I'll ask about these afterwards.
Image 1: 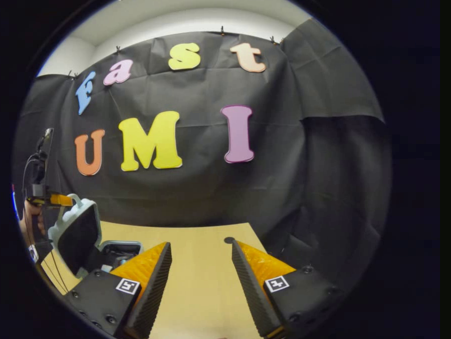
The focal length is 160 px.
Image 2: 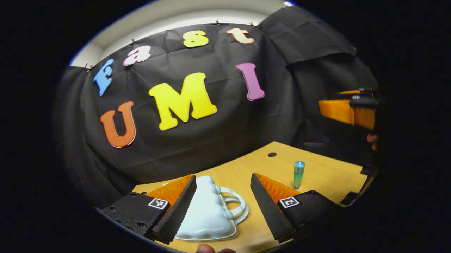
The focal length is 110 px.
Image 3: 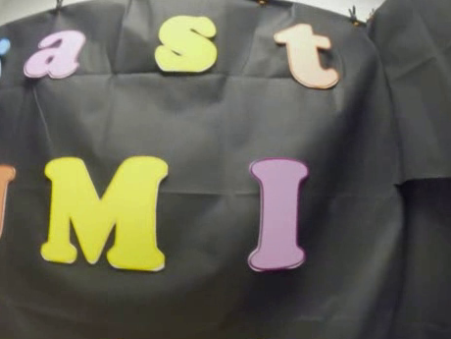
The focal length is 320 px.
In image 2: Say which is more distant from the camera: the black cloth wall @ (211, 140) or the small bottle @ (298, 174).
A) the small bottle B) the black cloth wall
B)

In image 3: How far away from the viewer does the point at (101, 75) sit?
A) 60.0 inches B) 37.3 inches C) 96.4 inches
B)

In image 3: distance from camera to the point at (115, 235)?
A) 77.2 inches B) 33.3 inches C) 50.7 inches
B)

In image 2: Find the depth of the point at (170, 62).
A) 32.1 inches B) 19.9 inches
B)

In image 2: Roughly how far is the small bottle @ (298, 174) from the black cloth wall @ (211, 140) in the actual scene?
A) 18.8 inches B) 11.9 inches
A)

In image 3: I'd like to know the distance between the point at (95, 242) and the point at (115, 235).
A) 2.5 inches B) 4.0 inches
A)

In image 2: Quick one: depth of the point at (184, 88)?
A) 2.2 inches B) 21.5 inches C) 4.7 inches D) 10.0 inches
B)

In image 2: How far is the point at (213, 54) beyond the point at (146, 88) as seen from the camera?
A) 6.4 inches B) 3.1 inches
B)

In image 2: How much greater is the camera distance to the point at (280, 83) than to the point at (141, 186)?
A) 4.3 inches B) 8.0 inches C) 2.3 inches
B)

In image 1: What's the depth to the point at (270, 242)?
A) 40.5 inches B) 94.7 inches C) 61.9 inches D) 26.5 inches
A)

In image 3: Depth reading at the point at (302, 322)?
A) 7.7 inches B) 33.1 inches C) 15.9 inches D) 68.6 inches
B)

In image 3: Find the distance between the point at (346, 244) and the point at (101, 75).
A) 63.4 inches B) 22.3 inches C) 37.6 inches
C)

